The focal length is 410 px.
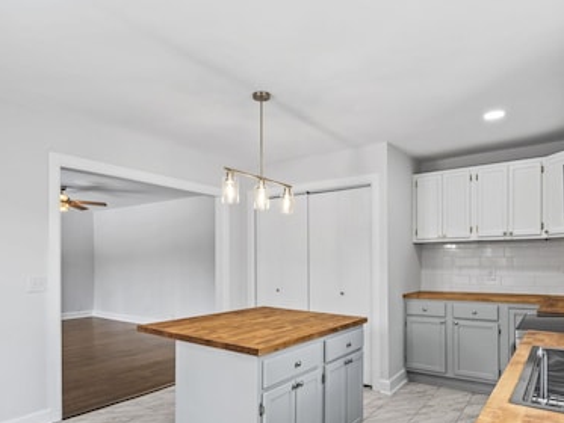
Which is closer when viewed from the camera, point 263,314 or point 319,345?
point 319,345

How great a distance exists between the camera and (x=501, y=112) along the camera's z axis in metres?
3.31

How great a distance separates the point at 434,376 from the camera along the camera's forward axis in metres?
4.05

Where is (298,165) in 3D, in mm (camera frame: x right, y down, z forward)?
(189, -500, 4730)

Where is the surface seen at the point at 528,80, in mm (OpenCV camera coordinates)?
(1599, -835, 2754)

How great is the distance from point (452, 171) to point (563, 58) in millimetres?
1969

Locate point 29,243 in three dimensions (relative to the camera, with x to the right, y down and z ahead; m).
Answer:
(-1.89, 0.26, 3.12)

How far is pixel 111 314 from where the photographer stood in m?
8.54

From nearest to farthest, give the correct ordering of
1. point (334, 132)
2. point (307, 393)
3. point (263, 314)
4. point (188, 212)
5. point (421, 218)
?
point (307, 393)
point (263, 314)
point (334, 132)
point (421, 218)
point (188, 212)

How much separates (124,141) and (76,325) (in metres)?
5.25

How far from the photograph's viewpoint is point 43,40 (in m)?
2.30

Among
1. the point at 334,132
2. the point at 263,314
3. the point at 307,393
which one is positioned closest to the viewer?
the point at 307,393

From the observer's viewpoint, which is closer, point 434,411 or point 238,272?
point 434,411

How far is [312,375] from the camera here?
2.37 m

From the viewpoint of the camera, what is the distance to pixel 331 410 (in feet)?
8.33

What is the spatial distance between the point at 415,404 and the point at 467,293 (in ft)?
4.50

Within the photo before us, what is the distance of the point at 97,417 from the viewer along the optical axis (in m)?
3.22

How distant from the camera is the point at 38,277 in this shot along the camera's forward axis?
3138 mm

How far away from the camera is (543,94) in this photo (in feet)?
9.74

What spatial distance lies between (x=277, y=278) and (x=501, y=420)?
3777 millimetres

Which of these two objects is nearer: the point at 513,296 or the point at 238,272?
the point at 513,296

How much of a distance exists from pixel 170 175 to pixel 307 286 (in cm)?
185

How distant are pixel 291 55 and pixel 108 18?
0.96 meters
